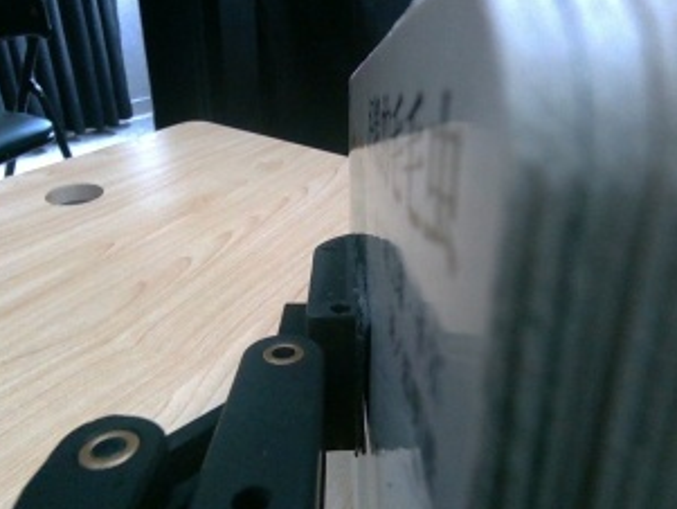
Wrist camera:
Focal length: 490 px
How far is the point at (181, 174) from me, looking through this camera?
about 20.2 inches
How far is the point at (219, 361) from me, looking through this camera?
about 11.1 inches
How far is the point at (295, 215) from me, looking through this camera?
about 17.6 inches
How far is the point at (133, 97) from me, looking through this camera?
about 96.0 inches
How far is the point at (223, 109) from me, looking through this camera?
about 59.6 inches
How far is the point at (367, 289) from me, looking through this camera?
about 4.3 inches
